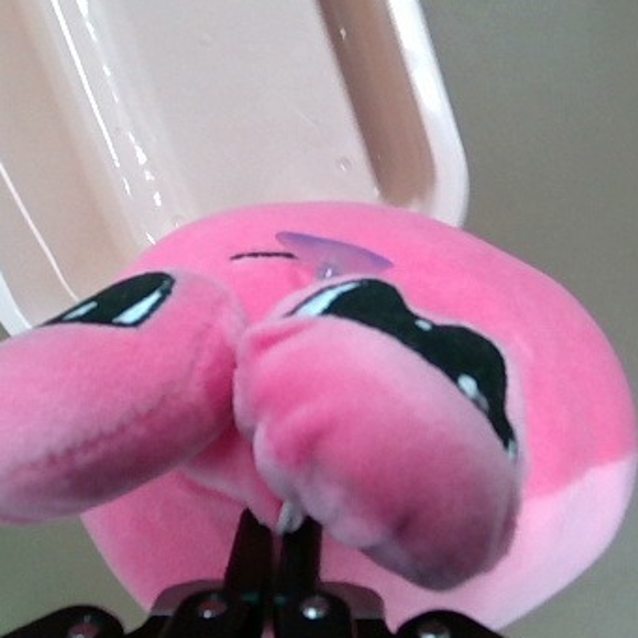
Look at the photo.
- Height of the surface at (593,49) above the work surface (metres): 0.000
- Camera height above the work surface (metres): 0.474
